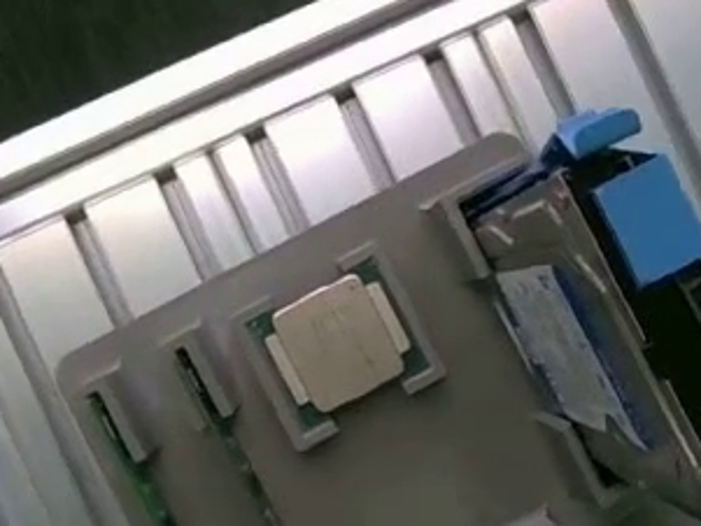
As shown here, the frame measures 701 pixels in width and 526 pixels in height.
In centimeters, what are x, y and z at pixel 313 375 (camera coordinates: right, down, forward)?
(-1.4, 4.3, 34.8)

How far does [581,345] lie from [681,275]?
0.05 metres

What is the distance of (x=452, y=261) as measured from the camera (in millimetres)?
363

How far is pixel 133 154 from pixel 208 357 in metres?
0.09

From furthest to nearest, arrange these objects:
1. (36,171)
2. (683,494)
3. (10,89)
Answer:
(10,89), (36,171), (683,494)

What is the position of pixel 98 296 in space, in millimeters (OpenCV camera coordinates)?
(-101, 14, 367)

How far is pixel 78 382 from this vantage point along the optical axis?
359 mm

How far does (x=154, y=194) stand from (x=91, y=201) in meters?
0.03

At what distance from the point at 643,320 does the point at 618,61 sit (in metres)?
0.19

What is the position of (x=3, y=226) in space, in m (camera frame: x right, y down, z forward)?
(-0.140, -0.015, 0.368)

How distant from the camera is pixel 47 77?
119.7cm

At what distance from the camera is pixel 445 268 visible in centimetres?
36.5

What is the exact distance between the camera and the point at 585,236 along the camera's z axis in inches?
8.81

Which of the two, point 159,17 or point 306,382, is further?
point 159,17

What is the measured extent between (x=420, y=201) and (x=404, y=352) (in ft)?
0.20

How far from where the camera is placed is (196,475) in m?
0.36

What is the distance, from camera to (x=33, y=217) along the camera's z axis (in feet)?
1.21

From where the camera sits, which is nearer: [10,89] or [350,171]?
[350,171]

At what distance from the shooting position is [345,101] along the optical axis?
382mm

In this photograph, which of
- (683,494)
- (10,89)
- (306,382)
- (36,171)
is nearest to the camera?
(683,494)

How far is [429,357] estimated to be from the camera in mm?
352

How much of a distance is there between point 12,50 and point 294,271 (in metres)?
0.98

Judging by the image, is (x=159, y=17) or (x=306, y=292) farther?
(x=159, y=17)
